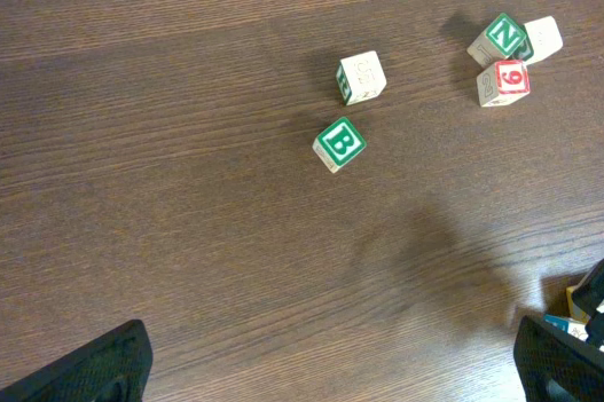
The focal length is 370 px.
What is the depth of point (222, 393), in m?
0.291
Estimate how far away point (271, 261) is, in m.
0.305
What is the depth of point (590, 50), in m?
0.370
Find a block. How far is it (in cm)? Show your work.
Pixel: (361, 76)
Endpoints: (339, 84), (382, 71)
Size in pixels = √((382 − 339)² + (84 − 71)²) = 45 px
Actual size ≈ 3.6 cm
Depth = focal length × actual size ÷ size in pixels = 370 × 3.6 ÷ 45 = 29.6 cm
